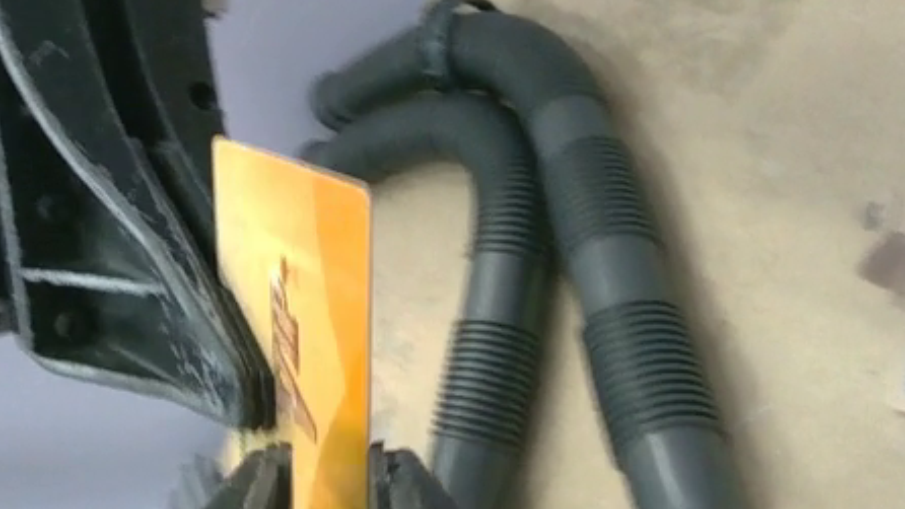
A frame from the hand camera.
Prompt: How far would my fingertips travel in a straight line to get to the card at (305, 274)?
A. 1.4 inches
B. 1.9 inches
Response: A.

